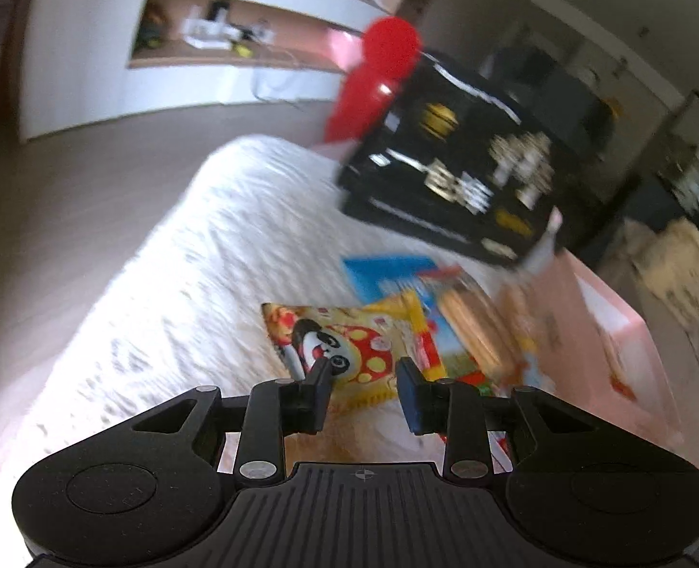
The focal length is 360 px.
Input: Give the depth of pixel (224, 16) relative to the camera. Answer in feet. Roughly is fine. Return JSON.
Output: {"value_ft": 5}
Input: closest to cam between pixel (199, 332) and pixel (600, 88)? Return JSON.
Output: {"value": "pixel (199, 332)"}
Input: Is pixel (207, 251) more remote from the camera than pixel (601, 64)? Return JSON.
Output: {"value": false}
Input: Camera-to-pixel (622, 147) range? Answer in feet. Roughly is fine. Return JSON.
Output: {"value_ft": 10}
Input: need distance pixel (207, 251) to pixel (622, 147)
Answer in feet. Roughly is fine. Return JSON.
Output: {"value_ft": 15}
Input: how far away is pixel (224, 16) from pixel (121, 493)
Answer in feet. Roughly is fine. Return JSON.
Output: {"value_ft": 7}
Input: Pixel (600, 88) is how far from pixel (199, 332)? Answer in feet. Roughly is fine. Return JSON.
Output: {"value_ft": 18}
